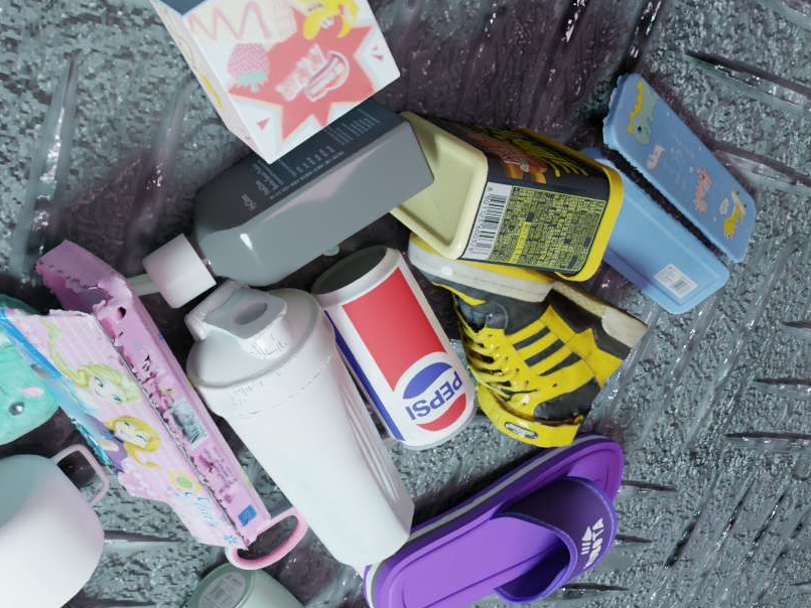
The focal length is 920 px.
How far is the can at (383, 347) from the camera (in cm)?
63.7
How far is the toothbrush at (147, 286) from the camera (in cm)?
60.3
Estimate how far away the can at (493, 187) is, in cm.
59.1
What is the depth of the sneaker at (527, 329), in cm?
68.0
